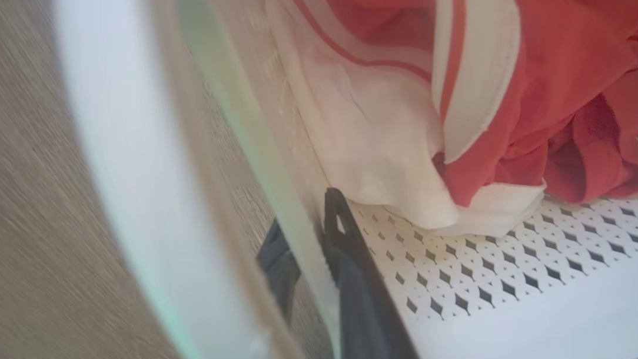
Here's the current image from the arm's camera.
Which lies at a shorter distance from the camera: pixel (11,120) or pixel (118,302)?
[a] pixel (11,120)
[b] pixel (118,302)
[a]
Say the depth of pixel (484,117).
[a] 9 centimeters
[b] 6 centimeters
[a]
Could you check if pixel (320,103) is closer to the camera than 30 centimeters?
[a] No
[b] Yes
[b]
From the camera's viewpoint, is pixel (492,89) closer in than pixel (404,242)?
[a] Yes
[b] No
[a]
quick q: pixel (477,167) under 20 centimeters from the cam?
[a] Yes
[b] No
[a]
